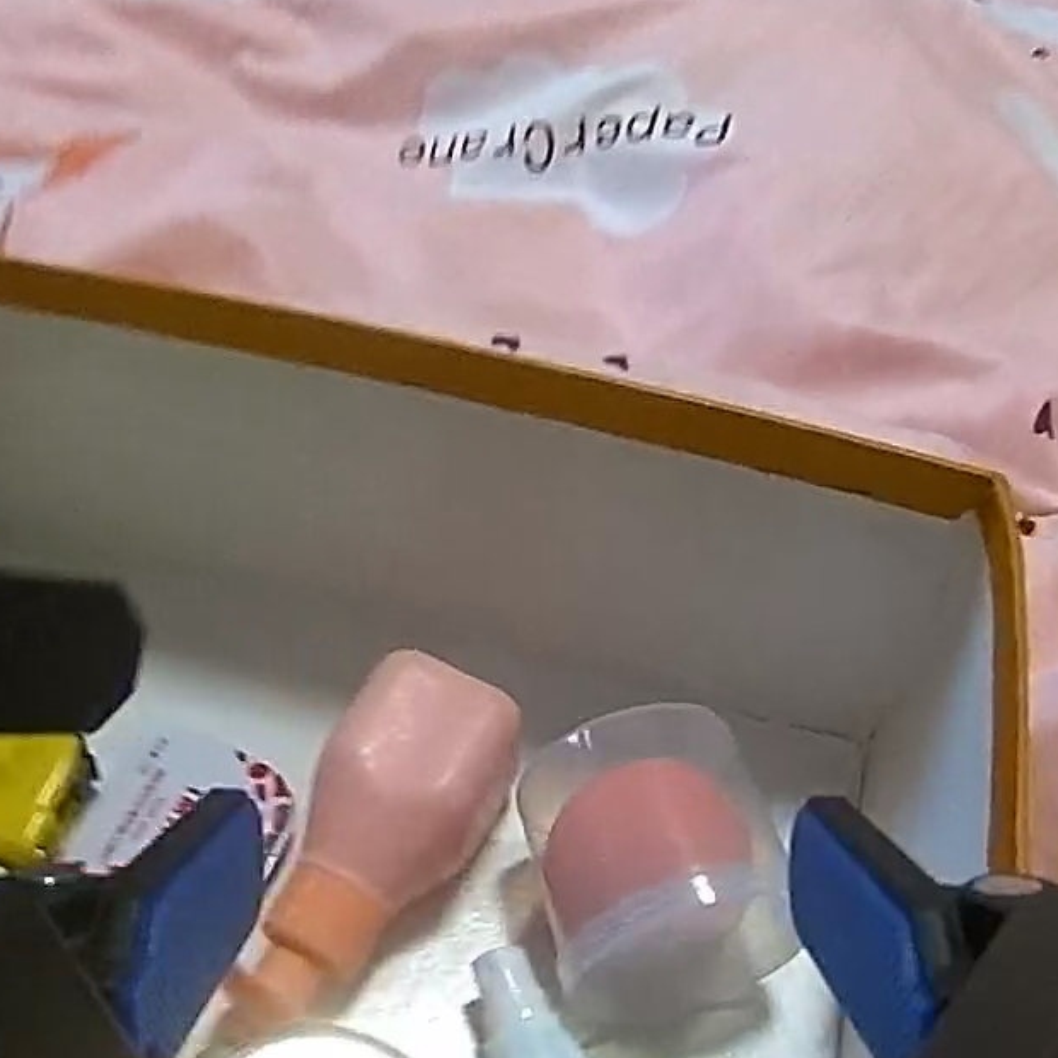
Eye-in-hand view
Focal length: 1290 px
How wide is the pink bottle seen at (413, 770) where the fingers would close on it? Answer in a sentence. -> The span of the pink bottle seen at (413, 770) from edge to edge is 3.7 cm.
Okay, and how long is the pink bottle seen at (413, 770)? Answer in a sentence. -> The estimate for the length of the pink bottle seen at (413, 770) is 9.5 cm.
